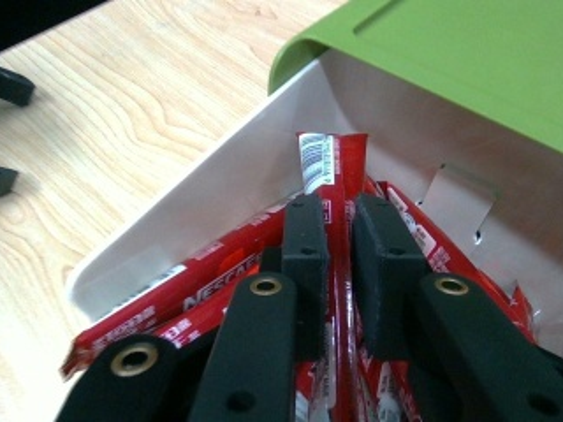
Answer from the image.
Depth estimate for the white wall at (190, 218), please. around 127 millimeters
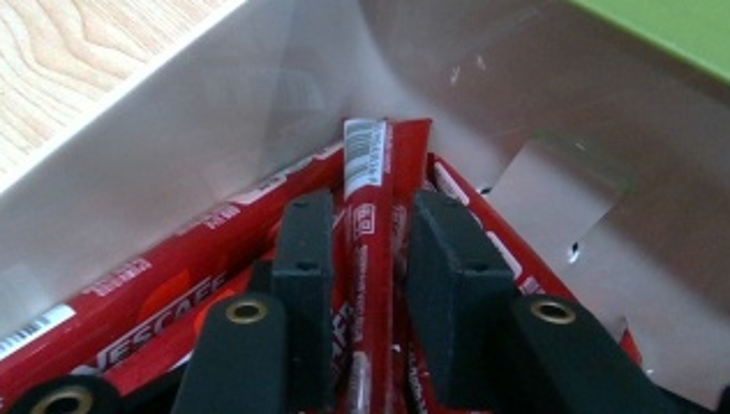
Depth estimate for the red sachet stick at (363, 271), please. around 91 millimeters
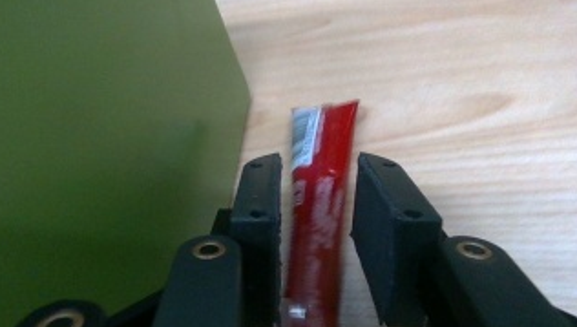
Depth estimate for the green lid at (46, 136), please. around 62 millimeters
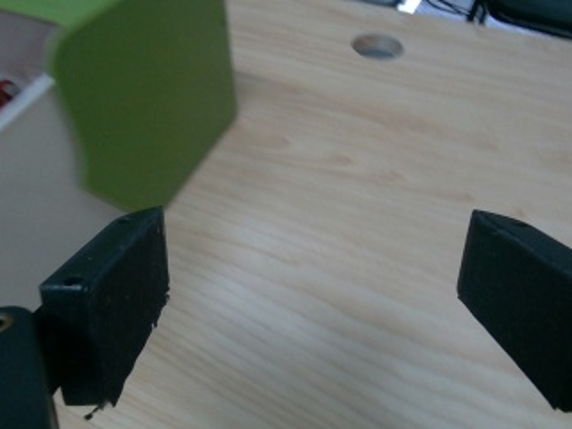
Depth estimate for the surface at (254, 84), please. around 341 millimeters
